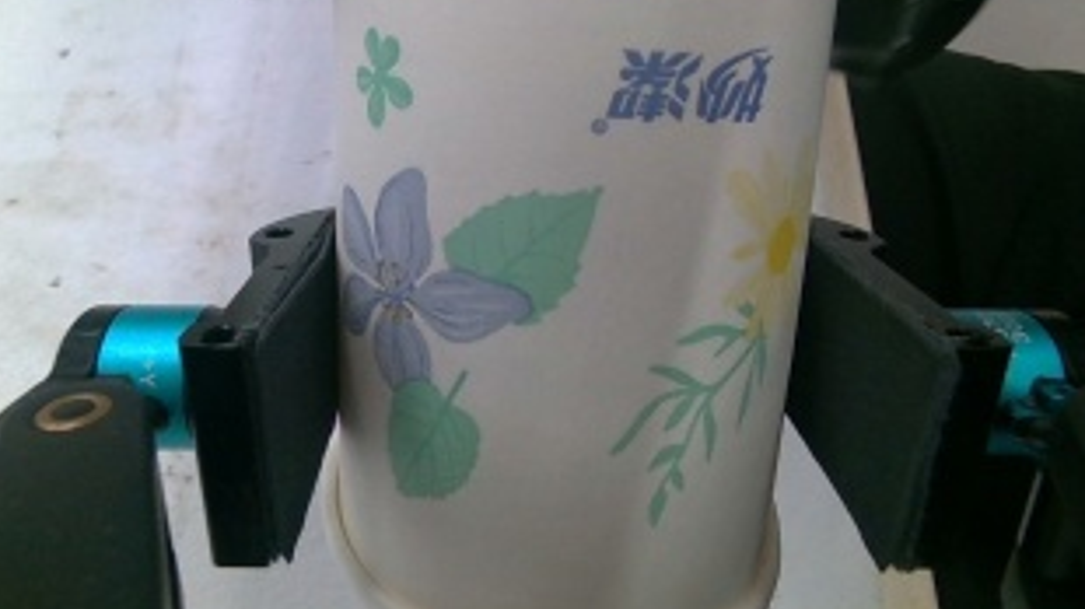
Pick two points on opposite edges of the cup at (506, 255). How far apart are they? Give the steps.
Physical size ~ 4.6 cm
Edges: (337, 255), (803, 255)
Size in the image = 803 - 337 = 466 px
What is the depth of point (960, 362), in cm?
6.6
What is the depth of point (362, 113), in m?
0.069
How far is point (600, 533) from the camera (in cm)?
7.2
